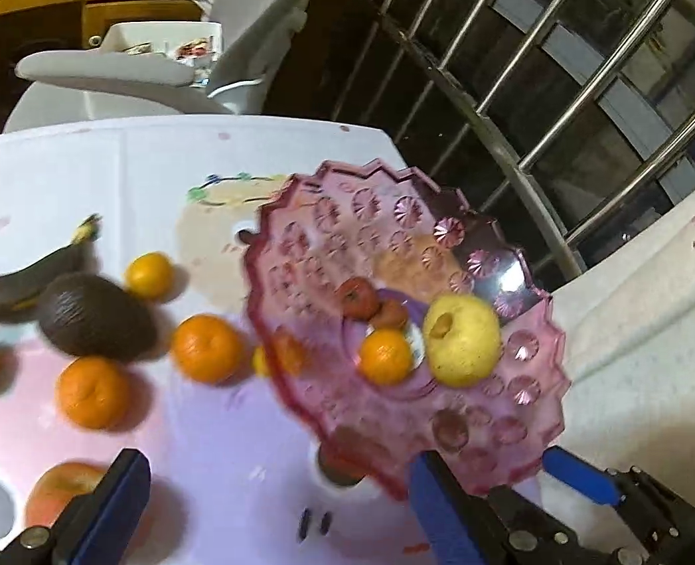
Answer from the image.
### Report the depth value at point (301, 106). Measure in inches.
About 39.8 in.

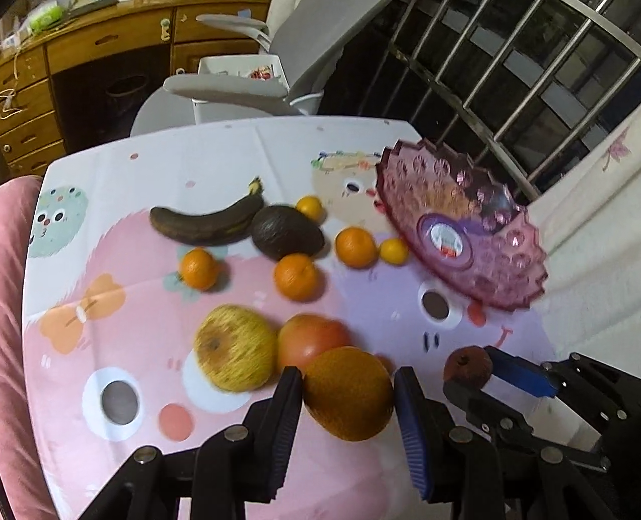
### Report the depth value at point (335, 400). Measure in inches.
About 4.0 in.

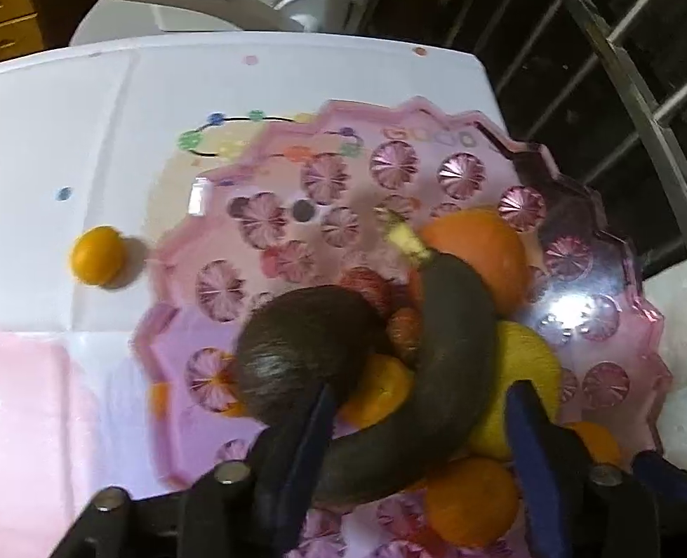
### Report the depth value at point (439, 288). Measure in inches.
About 7.5 in.

